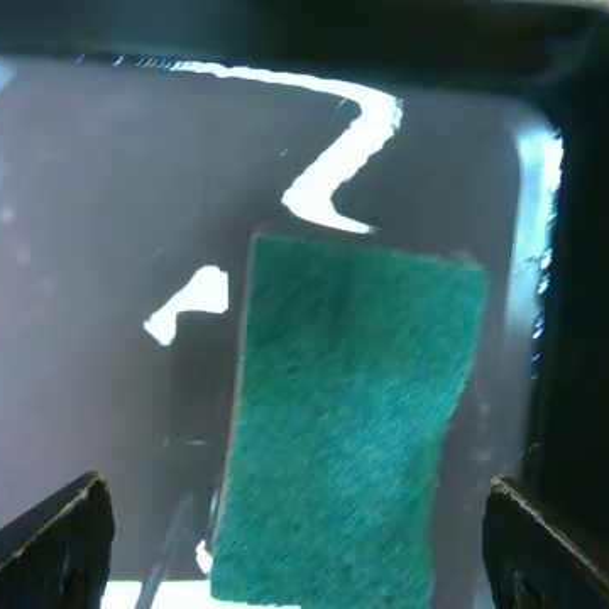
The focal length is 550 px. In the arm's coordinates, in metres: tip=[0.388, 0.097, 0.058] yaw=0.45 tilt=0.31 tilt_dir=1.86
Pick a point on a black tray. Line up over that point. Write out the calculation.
Black tray: pixel (565, 58)
Spot straight below the gripper: (286, 397)
Gap right in the picture ≈ 0.064 m
Gap up in the picture ≈ 0.086 m
Picture right, in the arm's axes = (cos(yaw), sin(yaw)) = (cos(0.45), sin(0.45)) = (0.900, 0.435)
Picture up, in the arm's axes = (-sin(yaw), cos(yaw)) = (-0.435, 0.900)
Move = gap right * picture right + gap up * picture up = 0.064 * (0.900, 0.435) + 0.086 * (-0.435, 0.900) = (0.020, 0.105) m
New position = tip + move = (0.388, 0.097) + (0.020, 0.105) = (0.408, 0.202) m
Length of the move = sqrt(0.020^2 + 0.105^2) = 0.107 m
Lined up before the move (within 0.02 m)? 0.107 >= 0.02, so no
